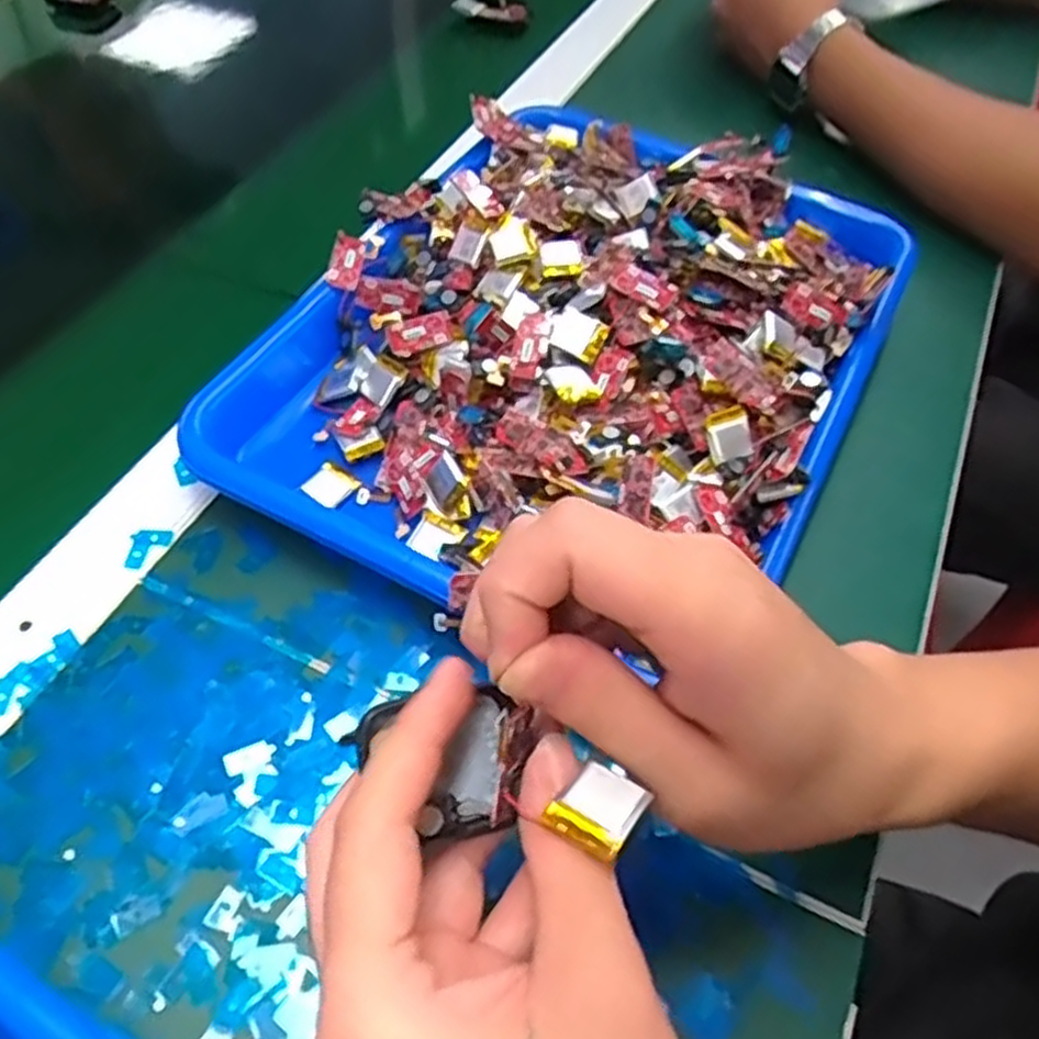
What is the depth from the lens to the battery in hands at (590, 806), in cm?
20.0
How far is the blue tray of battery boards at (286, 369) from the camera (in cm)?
41.3
